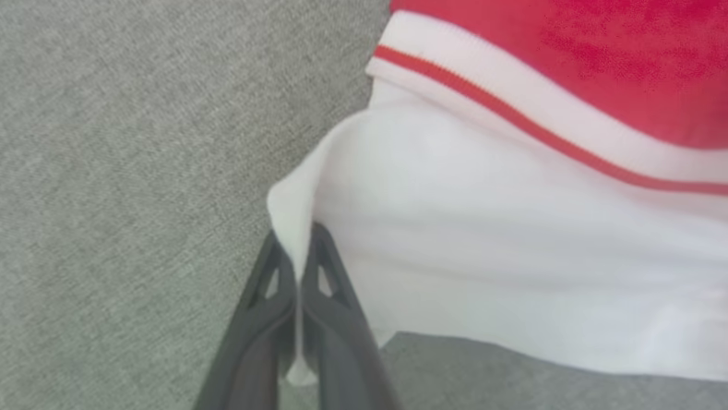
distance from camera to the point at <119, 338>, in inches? 5in
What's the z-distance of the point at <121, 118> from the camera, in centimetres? 13cm
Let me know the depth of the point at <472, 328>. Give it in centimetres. 12cm
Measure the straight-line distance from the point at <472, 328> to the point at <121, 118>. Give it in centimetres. 12cm
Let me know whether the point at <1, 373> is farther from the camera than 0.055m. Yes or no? Yes
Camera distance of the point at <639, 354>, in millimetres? 119mm
